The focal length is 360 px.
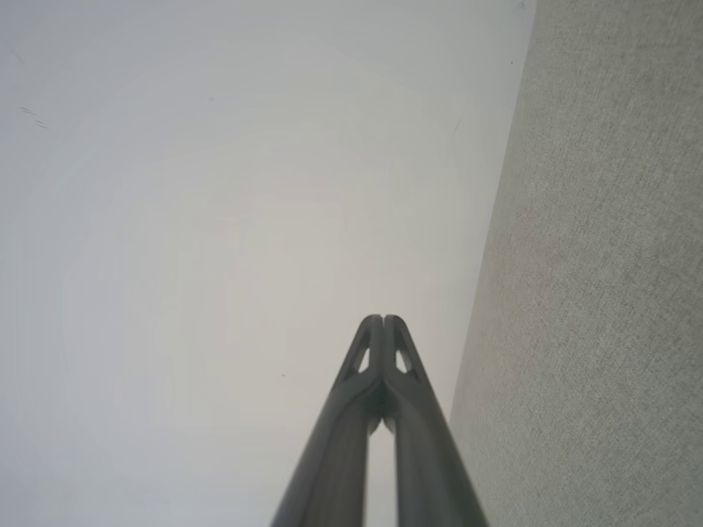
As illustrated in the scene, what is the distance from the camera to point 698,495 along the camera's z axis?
5.09 inches

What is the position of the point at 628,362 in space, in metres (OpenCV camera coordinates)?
(0.138, 0.050, 0.167)

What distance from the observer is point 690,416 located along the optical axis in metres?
0.135

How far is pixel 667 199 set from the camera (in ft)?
0.474

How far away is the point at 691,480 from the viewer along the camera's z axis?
13.3cm

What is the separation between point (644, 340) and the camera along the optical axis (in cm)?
15.9

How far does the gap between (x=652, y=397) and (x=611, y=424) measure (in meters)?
0.034

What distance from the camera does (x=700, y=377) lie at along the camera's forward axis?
13.0 cm

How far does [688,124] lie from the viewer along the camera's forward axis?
13.3 centimetres

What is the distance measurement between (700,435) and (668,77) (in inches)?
5.99

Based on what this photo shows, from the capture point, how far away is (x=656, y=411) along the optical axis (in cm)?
15.2

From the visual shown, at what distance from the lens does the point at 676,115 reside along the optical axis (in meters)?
0.139

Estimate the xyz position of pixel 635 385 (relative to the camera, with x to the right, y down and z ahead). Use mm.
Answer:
(140, 60, 165)

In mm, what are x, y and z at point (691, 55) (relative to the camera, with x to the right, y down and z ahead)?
(139, -85, 130)
